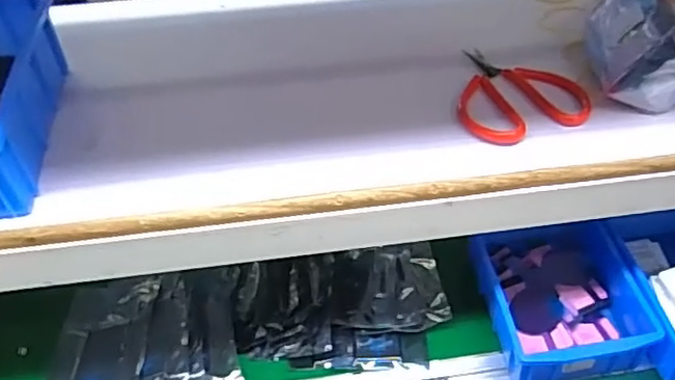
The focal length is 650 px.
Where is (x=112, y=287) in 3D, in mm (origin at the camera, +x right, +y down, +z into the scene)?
(-226, 100, 680)

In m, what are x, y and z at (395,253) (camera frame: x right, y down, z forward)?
(0.063, 0.068, 0.682)

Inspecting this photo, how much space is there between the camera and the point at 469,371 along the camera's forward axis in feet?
1.94

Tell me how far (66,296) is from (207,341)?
163mm

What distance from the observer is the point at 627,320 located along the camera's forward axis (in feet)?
1.94

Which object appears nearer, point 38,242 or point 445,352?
point 38,242

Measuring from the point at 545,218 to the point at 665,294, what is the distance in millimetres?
187

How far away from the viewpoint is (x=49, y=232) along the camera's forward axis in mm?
442

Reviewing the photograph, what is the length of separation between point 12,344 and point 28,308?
0.118 feet

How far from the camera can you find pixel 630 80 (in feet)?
1.52

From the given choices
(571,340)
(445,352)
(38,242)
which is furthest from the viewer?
(445,352)

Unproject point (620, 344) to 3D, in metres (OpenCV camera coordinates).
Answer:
(0.243, 0.132, 0.526)

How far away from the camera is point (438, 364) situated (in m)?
0.60

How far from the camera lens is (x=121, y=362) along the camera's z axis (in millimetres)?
615

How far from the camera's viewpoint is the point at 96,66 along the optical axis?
1.940 feet

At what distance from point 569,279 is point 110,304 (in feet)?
1.52

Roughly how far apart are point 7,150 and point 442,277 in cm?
41.9

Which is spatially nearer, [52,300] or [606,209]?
[606,209]

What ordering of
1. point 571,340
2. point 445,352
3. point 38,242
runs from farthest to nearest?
point 445,352
point 571,340
point 38,242

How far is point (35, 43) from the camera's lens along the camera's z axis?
19.24 inches

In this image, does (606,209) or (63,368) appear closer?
(606,209)

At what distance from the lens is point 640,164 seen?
1.471ft

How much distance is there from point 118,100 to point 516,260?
1.325 ft
